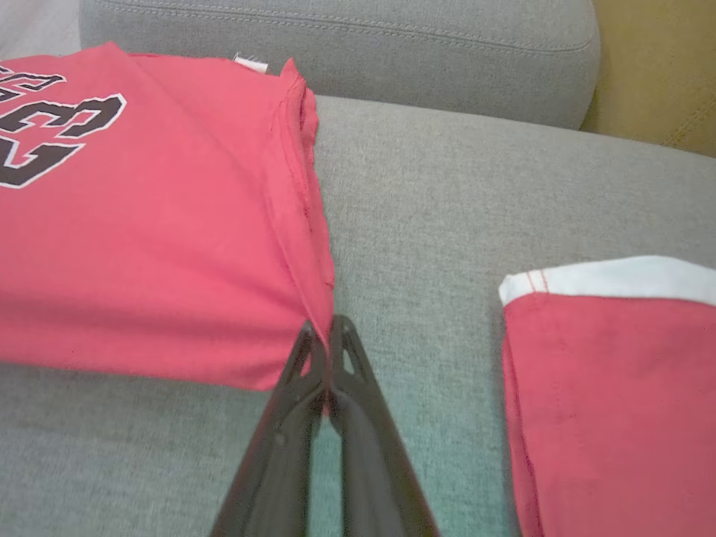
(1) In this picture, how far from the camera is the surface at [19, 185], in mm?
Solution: 149mm
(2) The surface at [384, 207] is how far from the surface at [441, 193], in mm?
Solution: 34mm
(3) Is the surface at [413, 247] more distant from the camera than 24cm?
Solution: no
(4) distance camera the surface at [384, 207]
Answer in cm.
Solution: 19.2cm
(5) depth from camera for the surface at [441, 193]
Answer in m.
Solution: 0.203m
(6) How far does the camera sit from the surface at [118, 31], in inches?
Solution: 13.7in
